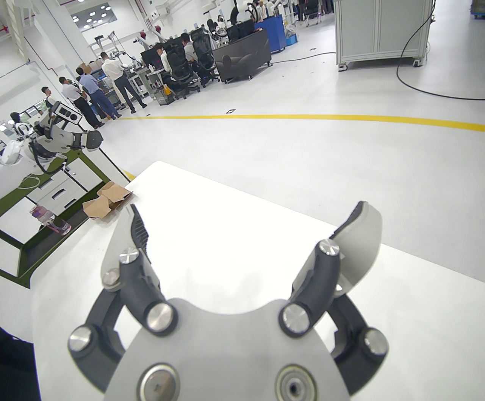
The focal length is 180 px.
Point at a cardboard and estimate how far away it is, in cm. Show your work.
Location: (113, 195)
Edge pixels: (87, 216), (122, 187)
Apparent size = √((122 − 87)² + (216 − 187)²) = 45 px
Real size ≈ 14.0 cm
Depth = focal length × real size / apparent size = 180 × 14.0 / 45 = 56.0 cm
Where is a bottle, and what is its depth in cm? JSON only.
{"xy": [47, 219], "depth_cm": 82.2}
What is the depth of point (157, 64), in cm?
328.1
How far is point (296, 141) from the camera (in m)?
1.61
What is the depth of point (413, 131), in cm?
123.1
